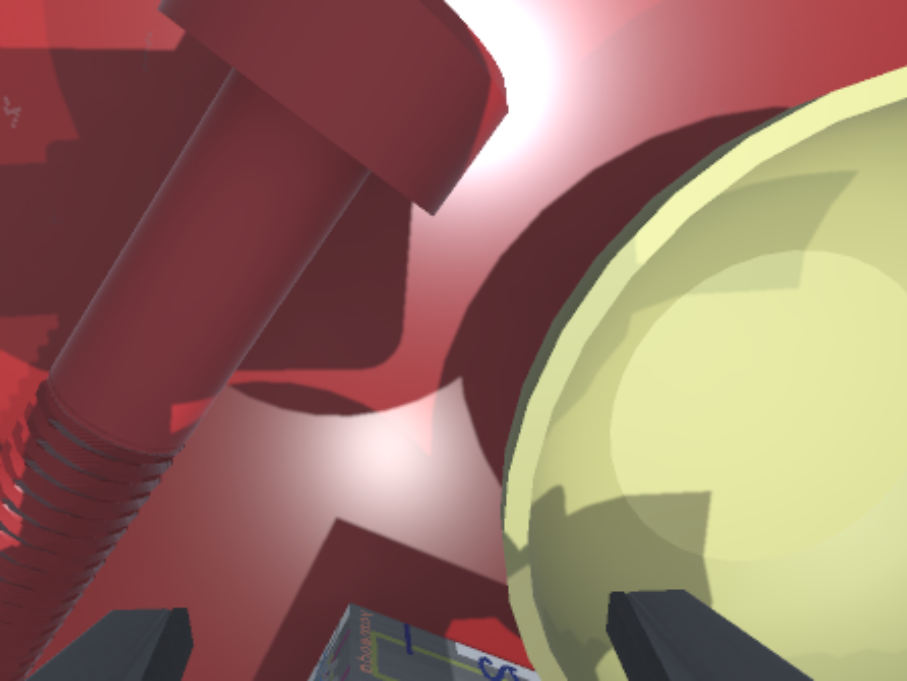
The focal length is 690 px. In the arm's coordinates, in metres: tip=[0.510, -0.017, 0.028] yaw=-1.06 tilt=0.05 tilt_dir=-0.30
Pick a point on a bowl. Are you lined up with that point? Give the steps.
Bowl: pixel (737, 419)
Where the gripper would land: (384, 458)
Gap right in the picture ≈ 0.058 m
Gap up in the picture ≈ 0.006 m
Picture right, in the arm's axes = (cos(yaw), sin(yaw)) = (cos(-1.06), sin(-1.06)) = (0.489, -0.872)
Picture up, in the arm's axes = (-sin(yaw), cos(yaw)) = (0.872, 0.489)
Move = gap right × picture right + gap up × picture up = 0.058 × (0.489, -0.872) + 0.006 × (0.872, 0.489) = (0.034, -0.048) m
New position = tip + move = (0.510, -0.017) + (0.034, -0.048) = (0.544, -0.065) m
Distance to move = √(0.034² + (-0.048)²) = 0.059 m
Lined up (within 0.02 m)? 0.059 ≥ 0.02, so no
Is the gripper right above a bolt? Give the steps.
Bolt: pixel (184, 318)
Where the gripper would land: (384, 458)
Gap right in the picture ≈ -0.023 m
Gap up in the picture ≈ 0.032 m
Picture right, in the arm's axes = (cos(yaw), sin(yaw)) = (cos(-1.06), sin(-1.06)) = (0.489, -0.872)
Picture up, in the arm's axes = (-sin(yaw), cos(yaw)) = (0.872, 0.489)
Move = gap right × picture right + gap up × picture up = -0.023 × (0.489, -0.872) + 0.032 × (0.872, 0.489) = (0.017, 0.036) m
New position = tip + move = (0.510, -0.017) + (0.017, 0.036) = (0.527, 0.019) m
Distance to move = √(0.017² + 0.036²) = 0.040 m
Lined up (within 0.02 m)? 0.040 ≥ 0.02, so no
